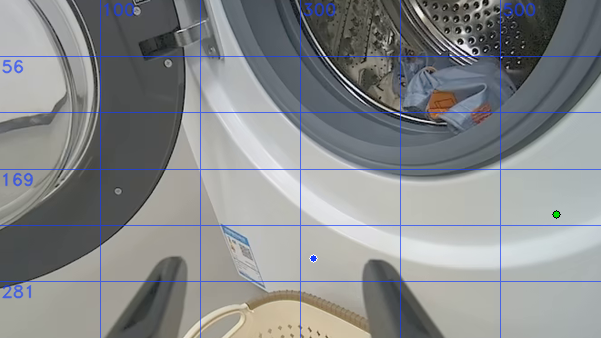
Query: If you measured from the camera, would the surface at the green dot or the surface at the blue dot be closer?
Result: I'd say the surface at the green dot.
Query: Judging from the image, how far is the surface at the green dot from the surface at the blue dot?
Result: That's roughly 10.8 inches.
